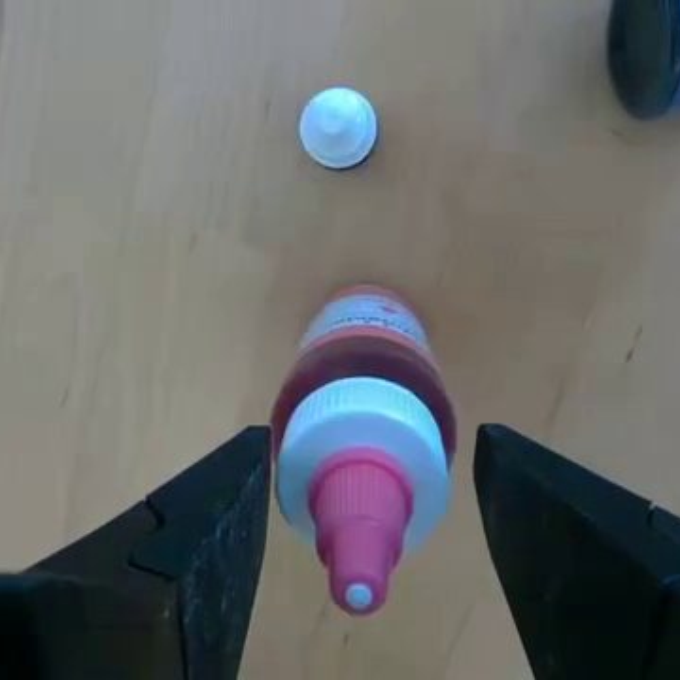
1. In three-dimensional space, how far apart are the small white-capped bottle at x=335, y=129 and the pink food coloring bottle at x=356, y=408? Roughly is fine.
8 cm
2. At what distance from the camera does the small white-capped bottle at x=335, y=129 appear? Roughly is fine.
14 cm
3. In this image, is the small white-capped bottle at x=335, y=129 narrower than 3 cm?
yes
